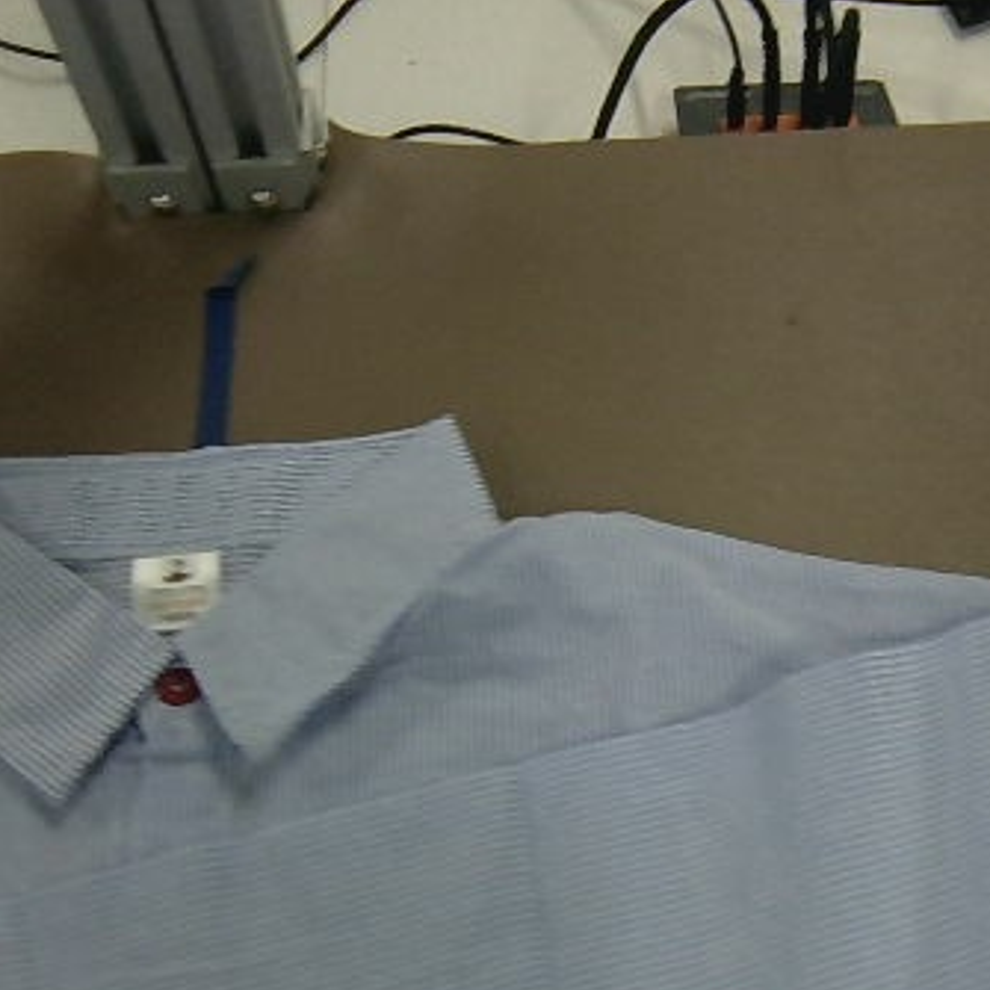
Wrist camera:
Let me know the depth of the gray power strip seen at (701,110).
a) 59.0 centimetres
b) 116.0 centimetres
a) 59.0 centimetres
